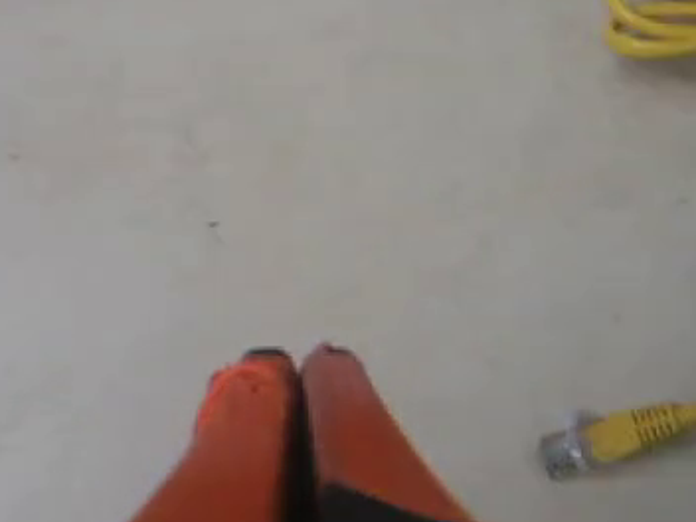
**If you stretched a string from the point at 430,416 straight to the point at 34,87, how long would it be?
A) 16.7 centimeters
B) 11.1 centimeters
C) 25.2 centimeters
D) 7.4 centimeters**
A

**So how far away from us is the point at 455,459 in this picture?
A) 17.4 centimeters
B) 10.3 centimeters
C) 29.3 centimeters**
C

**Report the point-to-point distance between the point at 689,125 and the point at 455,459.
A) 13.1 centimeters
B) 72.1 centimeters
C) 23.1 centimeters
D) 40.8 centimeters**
A

